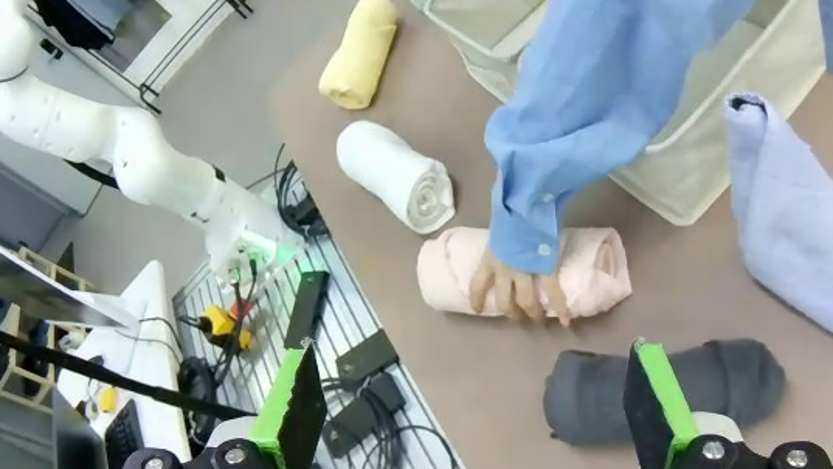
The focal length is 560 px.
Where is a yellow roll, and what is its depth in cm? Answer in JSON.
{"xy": [352, 75], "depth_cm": 89.3}
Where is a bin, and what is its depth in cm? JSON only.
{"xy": [489, 6], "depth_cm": 79.6}
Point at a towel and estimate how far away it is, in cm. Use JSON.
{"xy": [810, 253], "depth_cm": 40.0}
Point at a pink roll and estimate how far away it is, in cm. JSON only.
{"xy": [593, 274], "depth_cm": 52.8}
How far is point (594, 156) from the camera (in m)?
0.455
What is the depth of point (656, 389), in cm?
11.4
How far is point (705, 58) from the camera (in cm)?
63.6
